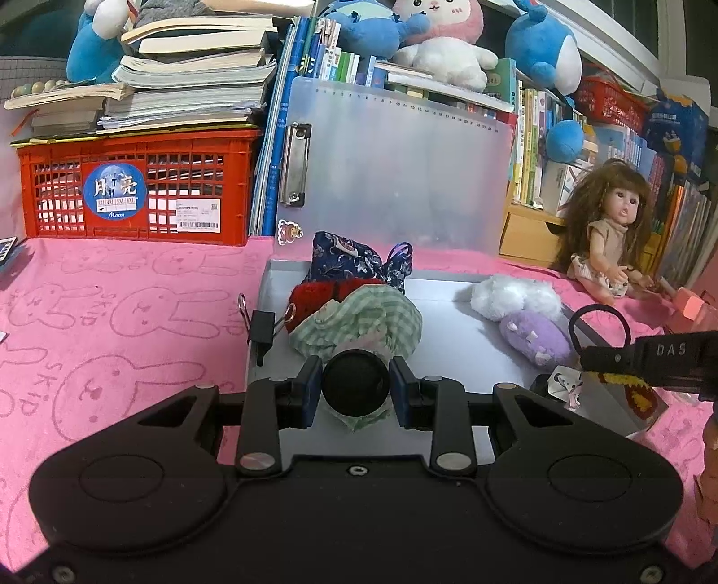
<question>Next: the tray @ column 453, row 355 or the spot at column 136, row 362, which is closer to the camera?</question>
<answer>spot at column 136, row 362</answer>
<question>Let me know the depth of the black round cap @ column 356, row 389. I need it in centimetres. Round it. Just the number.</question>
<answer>13</answer>
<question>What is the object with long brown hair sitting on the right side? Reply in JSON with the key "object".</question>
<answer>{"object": "doll"}</answer>
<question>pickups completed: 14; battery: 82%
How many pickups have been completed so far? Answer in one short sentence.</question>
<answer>14 pickups have been completed.</answer>
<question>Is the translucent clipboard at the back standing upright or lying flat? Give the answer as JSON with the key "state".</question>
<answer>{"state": "upright"}</answer>
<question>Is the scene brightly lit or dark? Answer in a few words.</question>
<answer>Brightly lit</answer>
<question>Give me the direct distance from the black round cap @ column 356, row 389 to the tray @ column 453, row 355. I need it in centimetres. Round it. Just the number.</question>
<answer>15</answer>
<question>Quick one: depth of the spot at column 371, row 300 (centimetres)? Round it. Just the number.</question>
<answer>20</answer>
